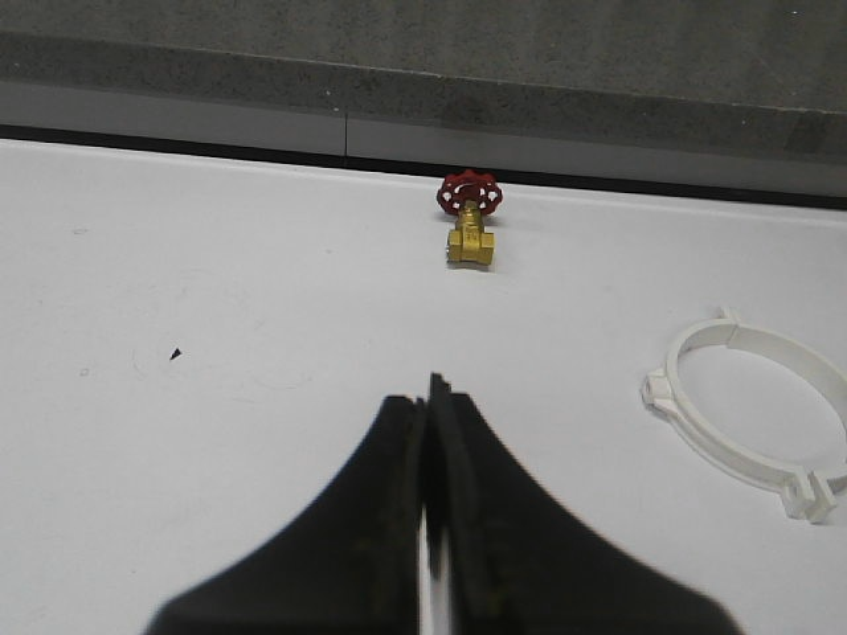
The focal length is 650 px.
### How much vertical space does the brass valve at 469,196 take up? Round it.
roughly 4 cm

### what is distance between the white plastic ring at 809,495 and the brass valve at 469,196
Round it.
roughly 30 cm

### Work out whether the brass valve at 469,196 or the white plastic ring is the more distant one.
the brass valve

